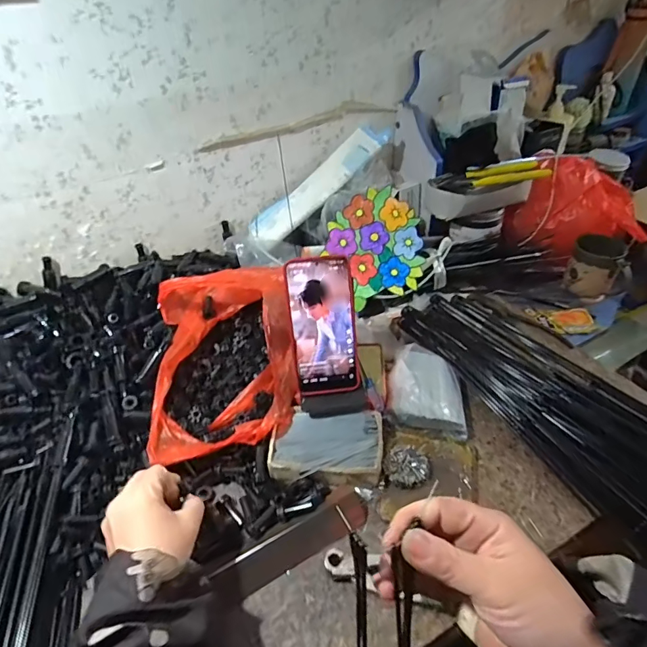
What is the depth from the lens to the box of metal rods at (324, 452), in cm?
50.6
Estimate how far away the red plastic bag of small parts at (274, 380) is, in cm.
55.5
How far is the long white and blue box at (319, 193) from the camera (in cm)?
80.1
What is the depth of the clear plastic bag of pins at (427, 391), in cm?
55.9
